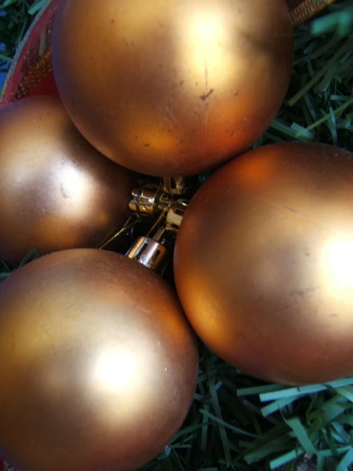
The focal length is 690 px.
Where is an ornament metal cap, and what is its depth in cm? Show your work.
Position in the image: (150, 252)
Endpoints: (141, 236), (162, 272)
Apparent size = √((162 − 141)² + (272 − 236)²) = 42 px
Real size ≈ 1.0 cm
Distance = focal length × real size ÷ apparent size = 690 × 1.0 ÷ 42 = 16.4 cm
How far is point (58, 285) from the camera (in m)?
0.14
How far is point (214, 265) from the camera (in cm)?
13.5
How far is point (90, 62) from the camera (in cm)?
13.3
